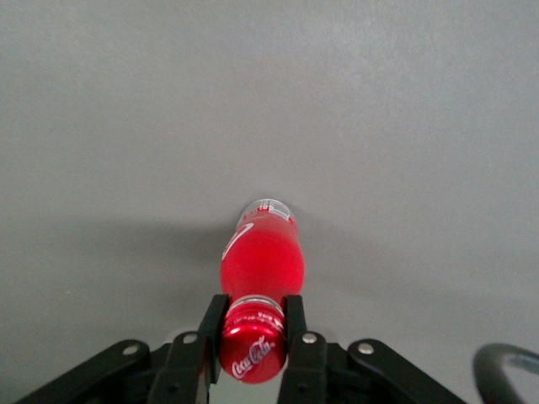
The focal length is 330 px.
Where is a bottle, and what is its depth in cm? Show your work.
Position in the image: (263, 271)
Edges: (222, 291), (299, 292)
Apparent size = sqrt((299 - 222)**2 + (292 - 291)**2) = 77 px
Real size ~ 3.7 cm
Distance = focal length * real size / apparent size = 330 * 3.7 / 77 = 15.9 cm
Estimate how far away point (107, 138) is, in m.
0.29
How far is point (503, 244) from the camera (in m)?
0.31
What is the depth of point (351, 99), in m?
0.29
